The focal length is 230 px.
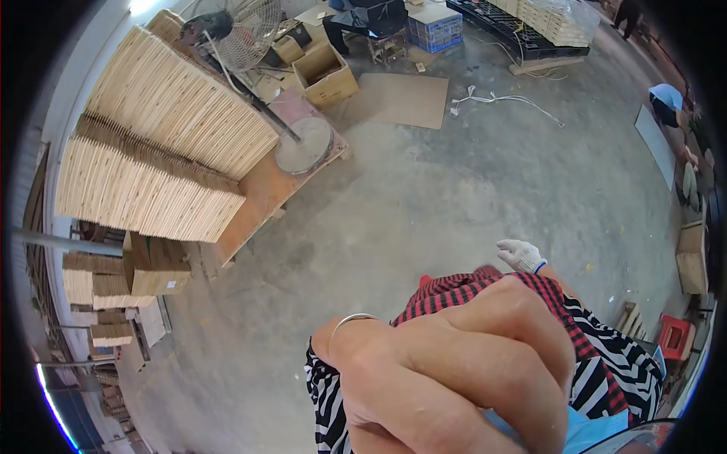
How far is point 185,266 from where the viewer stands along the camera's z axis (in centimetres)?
184.3

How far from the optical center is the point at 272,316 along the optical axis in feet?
4.795

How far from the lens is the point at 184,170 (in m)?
1.040

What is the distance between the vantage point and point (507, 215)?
1189 millimetres

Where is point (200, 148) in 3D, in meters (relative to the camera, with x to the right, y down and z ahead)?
(-1.045, -0.570, 1.082)

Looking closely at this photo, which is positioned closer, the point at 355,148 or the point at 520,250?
the point at 520,250

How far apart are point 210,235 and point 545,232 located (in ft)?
7.658

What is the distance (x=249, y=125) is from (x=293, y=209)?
2.199 feet

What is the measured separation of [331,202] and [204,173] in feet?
3.036

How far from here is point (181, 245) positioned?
6.236 ft

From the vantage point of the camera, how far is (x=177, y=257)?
1.874 metres

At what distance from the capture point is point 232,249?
155.5 centimetres

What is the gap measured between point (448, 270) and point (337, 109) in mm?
1421

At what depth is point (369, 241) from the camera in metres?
1.395

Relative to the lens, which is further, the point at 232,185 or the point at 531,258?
the point at 232,185

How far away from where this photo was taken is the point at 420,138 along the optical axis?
1.389 meters

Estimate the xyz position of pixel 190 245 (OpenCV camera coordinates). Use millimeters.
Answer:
(-1740, 51, 1790)

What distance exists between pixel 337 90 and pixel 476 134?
103.9 cm

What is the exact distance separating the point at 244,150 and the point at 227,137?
0.197 metres

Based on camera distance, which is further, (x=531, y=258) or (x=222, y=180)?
(x=222, y=180)

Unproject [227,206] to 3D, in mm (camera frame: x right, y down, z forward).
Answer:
(-999, -238, 1416)
